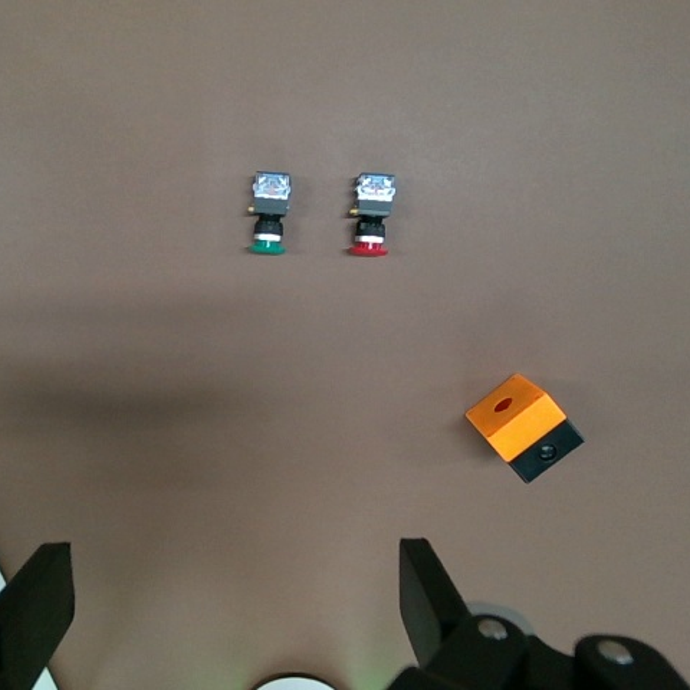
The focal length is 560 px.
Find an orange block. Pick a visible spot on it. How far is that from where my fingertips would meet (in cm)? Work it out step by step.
Where the fingertips would meet: pixel (237, 549), depth ≈ 16.4 cm
Orange block: pixel (518, 413), depth ≈ 53.8 cm
Forward = object depth − fingertip depth = 53.8 − 16.4 = 37.4 cm
Right of the fingertips ≈ 24.8 cm
Down from the fingertips ≈ 0.4 cm
Straight-line distance = √(forward² + right² + down²) = √(37.4² + 24.8² + 0.4²) = 44.9 cm
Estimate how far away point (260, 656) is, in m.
0.696
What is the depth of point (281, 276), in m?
0.586
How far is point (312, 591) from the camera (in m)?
0.672
